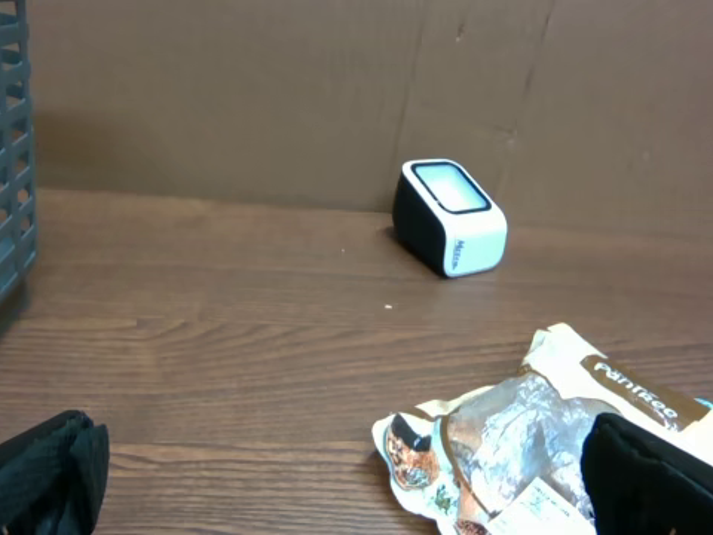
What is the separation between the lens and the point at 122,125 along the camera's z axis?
558 millimetres

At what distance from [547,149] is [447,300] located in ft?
0.950

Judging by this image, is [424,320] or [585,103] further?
[585,103]

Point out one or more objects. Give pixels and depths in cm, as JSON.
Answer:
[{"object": "pouch", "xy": [550, 433], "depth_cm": 28.6}, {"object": "scanner", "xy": [450, 217], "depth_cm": 50.0}]

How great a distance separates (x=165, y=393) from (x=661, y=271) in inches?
23.65

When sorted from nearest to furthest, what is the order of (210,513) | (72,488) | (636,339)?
(72,488) < (210,513) < (636,339)

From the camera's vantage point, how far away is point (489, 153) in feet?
2.070

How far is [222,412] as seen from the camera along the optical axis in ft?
1.027

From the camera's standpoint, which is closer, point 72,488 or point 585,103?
point 72,488

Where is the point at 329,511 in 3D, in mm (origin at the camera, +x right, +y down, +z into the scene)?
(-15, 135, 265)

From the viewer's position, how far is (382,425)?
28.9 cm

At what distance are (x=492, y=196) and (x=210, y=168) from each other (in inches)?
14.70

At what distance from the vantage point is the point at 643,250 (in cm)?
67.3

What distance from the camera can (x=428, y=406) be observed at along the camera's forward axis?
312 millimetres

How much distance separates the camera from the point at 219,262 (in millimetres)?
477

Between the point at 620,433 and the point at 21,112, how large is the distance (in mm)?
370

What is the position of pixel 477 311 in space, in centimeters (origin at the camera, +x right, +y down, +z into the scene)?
(11.6, 4.2, 47.1)

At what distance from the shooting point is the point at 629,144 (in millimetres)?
647
